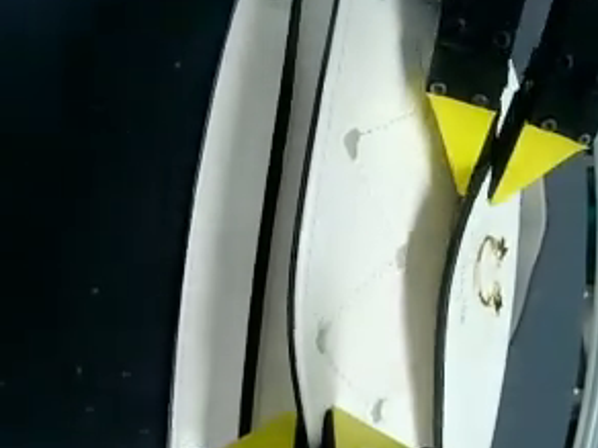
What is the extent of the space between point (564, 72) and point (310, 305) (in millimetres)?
95

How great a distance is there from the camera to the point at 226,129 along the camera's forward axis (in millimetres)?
141

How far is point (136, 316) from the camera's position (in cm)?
12.0

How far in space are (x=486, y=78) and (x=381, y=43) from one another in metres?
0.032

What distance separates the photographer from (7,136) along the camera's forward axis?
3.88 inches

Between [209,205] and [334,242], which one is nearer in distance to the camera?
[334,242]

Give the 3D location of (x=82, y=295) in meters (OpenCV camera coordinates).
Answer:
(-0.061, 0.019, 0.111)

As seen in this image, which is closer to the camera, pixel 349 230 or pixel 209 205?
pixel 349 230

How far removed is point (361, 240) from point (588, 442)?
94.9cm

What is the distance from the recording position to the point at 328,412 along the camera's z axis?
102mm

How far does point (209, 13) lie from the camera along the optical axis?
139 mm

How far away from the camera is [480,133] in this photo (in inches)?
4.92

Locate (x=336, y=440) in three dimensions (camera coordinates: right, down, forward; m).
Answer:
(0.008, 0.048, 0.088)

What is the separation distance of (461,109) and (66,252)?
12.1 cm

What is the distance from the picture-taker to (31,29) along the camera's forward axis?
0.101m

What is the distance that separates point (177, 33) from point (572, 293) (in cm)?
41.7

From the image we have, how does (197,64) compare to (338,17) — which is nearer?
(338,17)

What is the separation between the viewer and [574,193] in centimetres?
38.4

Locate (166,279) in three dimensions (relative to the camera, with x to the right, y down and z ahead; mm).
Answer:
(-40, 16, 127)

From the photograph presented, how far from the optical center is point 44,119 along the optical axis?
4.14 inches

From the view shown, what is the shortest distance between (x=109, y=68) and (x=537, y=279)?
0.322 metres
